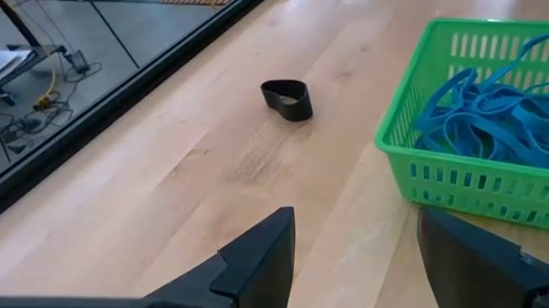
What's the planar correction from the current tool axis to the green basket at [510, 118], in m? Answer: right 0.104, up 0.008
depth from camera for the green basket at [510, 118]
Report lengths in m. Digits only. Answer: 0.218
